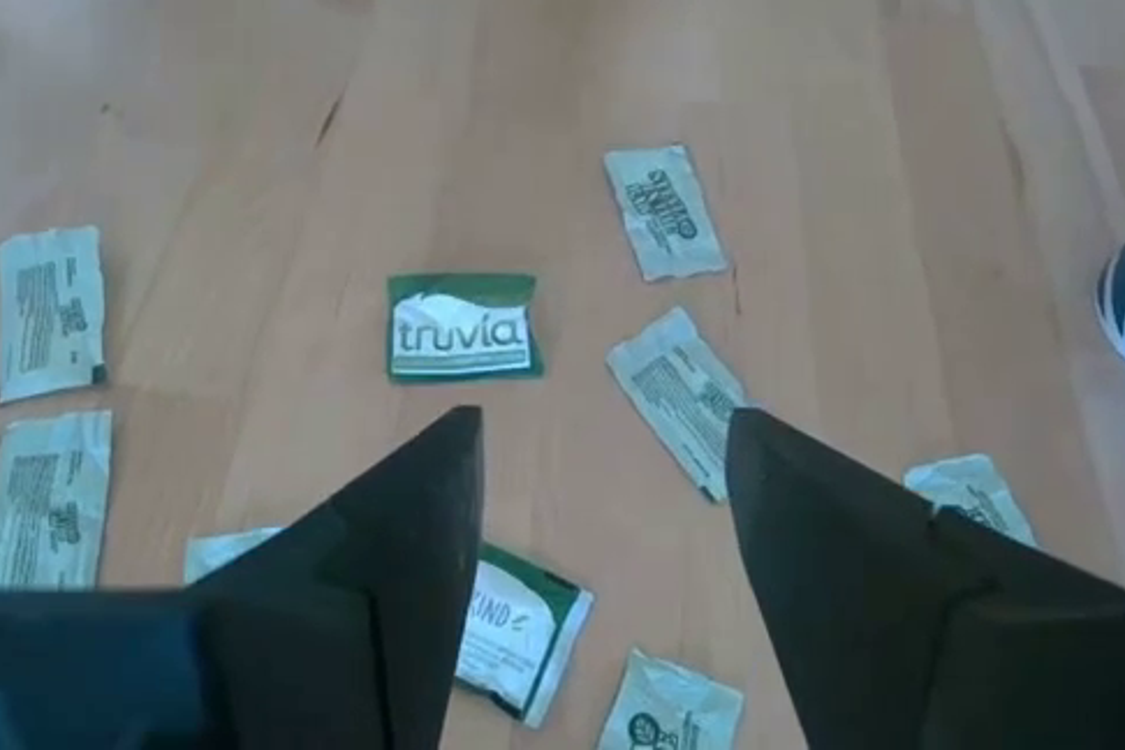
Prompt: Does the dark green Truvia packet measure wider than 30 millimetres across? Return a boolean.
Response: true

